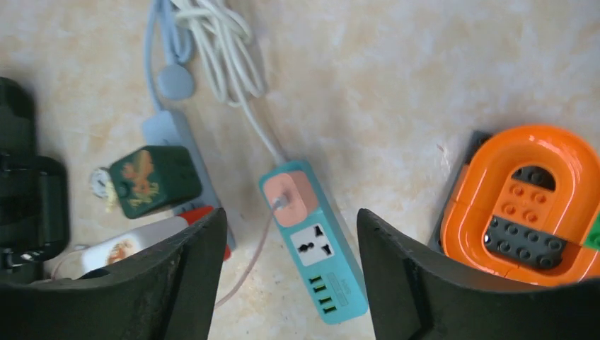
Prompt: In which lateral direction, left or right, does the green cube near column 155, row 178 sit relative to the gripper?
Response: Left.

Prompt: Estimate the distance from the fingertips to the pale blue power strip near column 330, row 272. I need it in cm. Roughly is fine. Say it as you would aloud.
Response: Sixteen centimetres.

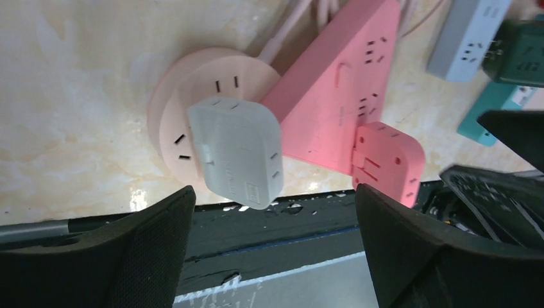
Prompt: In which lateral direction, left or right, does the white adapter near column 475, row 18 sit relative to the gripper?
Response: Right.

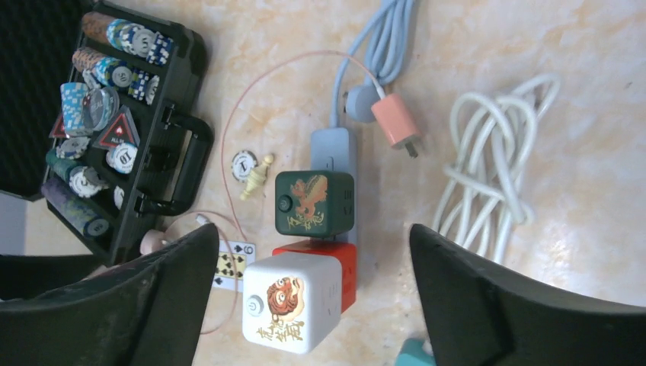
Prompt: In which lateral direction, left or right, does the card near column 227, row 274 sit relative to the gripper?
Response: Left.

